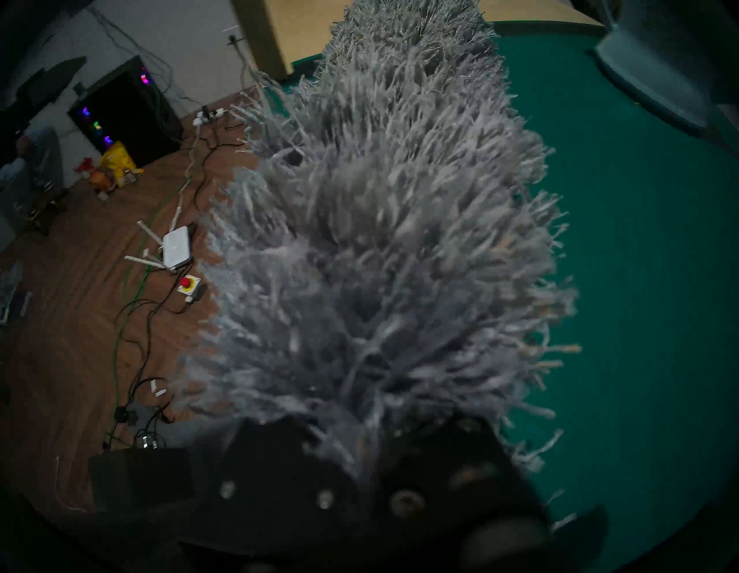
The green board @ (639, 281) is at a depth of 123 mm.
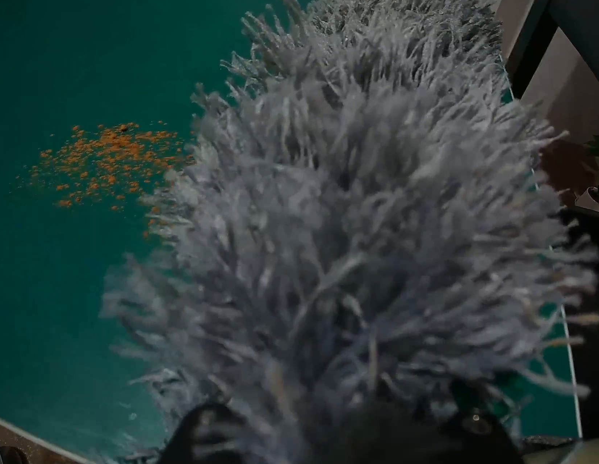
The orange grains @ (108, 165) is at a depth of 160 mm.
